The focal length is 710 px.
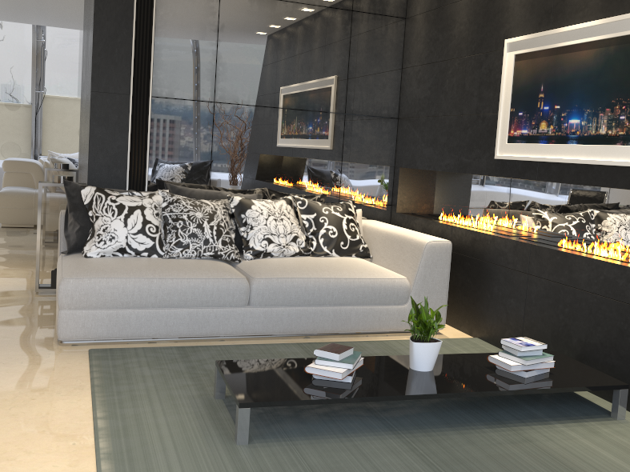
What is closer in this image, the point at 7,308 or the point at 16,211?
the point at 7,308

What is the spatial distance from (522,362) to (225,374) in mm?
1477

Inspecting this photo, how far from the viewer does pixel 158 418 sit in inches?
127

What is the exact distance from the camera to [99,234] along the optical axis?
187 inches

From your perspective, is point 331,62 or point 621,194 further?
point 331,62

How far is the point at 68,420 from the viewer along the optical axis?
317 cm

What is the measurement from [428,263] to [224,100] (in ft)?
7.05

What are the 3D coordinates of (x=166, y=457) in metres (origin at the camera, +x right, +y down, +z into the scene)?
(-0.59, 0.87, 2.83)

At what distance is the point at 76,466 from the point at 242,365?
96 cm

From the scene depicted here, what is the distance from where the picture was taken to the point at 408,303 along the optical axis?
4.99m

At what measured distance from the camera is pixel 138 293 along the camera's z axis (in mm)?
4337

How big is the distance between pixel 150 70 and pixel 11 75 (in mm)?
7881

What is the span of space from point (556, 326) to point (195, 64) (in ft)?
11.0

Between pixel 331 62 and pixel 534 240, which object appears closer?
pixel 534 240

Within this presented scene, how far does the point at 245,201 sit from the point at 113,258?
1068 millimetres

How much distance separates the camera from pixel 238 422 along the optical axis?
2.98m

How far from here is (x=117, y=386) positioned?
3.59 m

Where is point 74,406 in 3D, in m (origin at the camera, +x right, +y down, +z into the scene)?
(-1.11, 0.79, 3.34)

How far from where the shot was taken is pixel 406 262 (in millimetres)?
5153

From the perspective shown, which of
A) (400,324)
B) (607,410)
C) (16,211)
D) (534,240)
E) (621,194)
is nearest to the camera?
(607,410)

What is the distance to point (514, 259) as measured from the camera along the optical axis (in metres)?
4.65

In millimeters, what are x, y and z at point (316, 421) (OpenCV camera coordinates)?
(8, 855, 3303)

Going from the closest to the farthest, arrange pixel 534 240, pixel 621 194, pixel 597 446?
pixel 597 446, pixel 621 194, pixel 534 240
